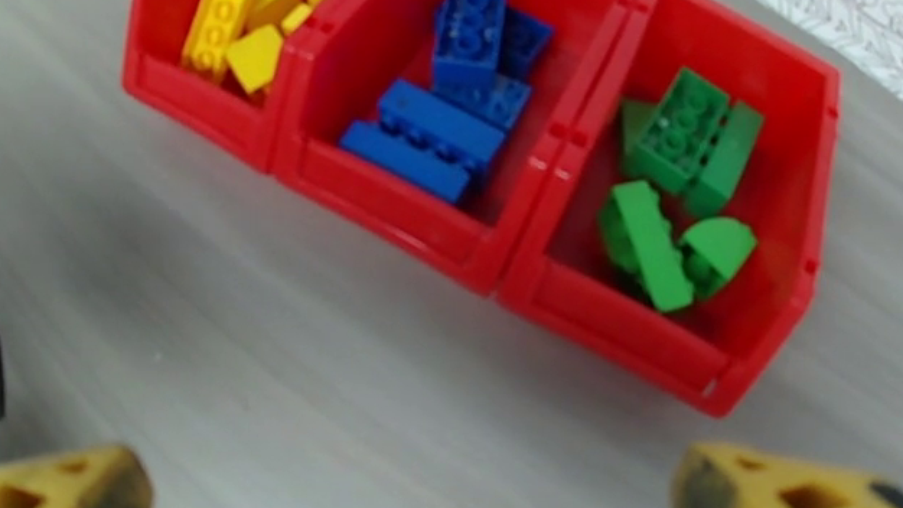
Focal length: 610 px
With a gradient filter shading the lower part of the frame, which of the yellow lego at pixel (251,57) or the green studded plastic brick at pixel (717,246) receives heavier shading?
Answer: The green studded plastic brick
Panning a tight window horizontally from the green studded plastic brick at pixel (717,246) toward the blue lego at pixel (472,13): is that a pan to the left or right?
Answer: Left
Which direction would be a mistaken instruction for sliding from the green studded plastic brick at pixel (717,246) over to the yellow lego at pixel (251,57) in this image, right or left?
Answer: Right
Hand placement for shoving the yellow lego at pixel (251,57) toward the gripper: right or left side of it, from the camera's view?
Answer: Left
